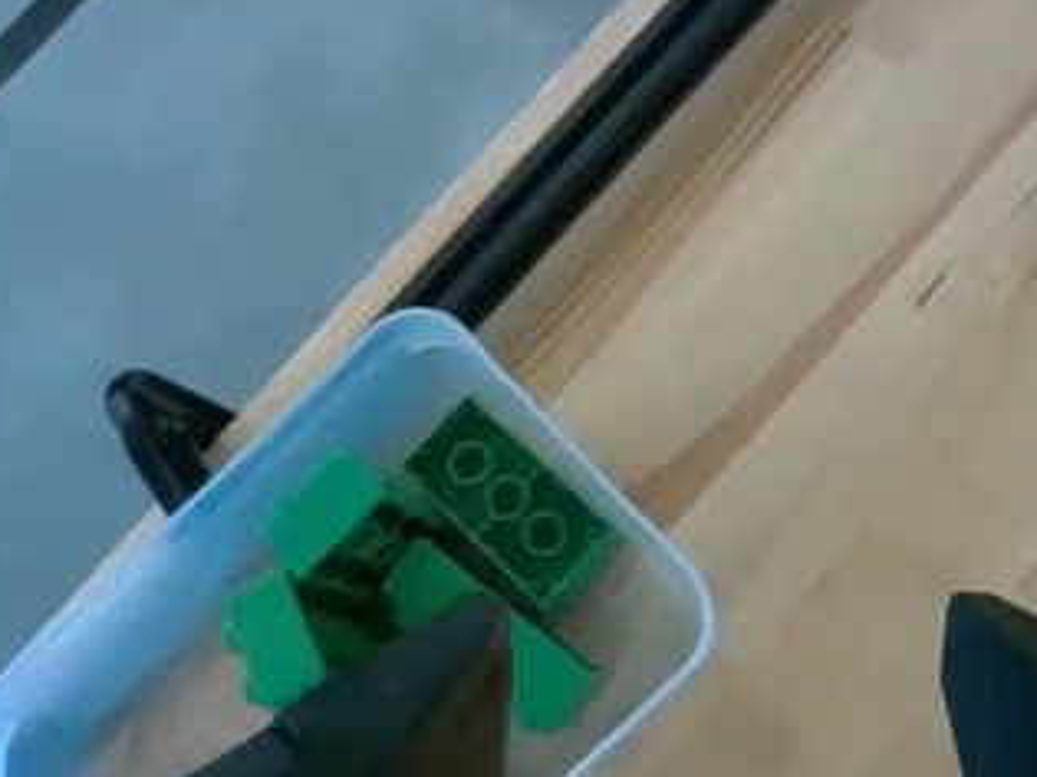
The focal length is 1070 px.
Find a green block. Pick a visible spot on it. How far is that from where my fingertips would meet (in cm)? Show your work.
Where the fingertips would meet: at (748, 648), depth: about 11.0 cm
Green block: at (551, 544), depth: about 31.6 cm
Forward = object depth - fingertip depth = 31.6 - 11.0 = 20.6 cm
Right of the fingertips: about -3.9 cm
Down from the fingertips: about 0.6 cm
Distance = sqrt(forward^2 + right^2 + down^2) = sqrt(20.6^2 + (-3.9)^2 + 0.6^2) = 21.0 cm
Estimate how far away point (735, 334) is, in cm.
34.2
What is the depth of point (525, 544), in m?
0.31
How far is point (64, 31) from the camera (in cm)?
157.1
